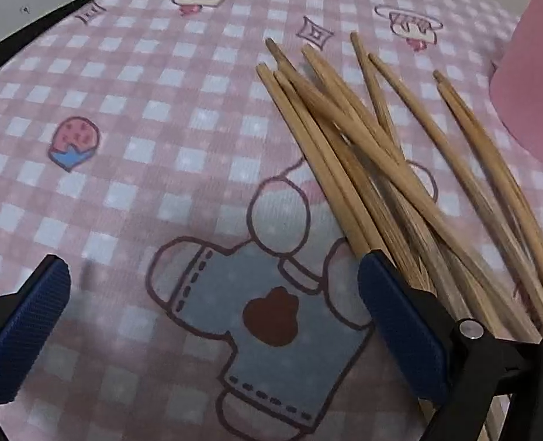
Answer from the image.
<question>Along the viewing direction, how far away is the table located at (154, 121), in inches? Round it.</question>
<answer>6 inches</answer>
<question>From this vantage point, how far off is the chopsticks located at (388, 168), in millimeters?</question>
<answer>146 millimeters</answer>
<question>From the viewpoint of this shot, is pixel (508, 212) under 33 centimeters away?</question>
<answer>yep</answer>
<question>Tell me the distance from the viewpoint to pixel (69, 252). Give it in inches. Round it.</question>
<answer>5 inches</answer>
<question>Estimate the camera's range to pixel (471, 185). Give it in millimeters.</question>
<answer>159 millimeters</answer>
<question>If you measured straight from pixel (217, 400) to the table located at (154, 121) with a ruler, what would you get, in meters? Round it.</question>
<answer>0.12 meters</answer>
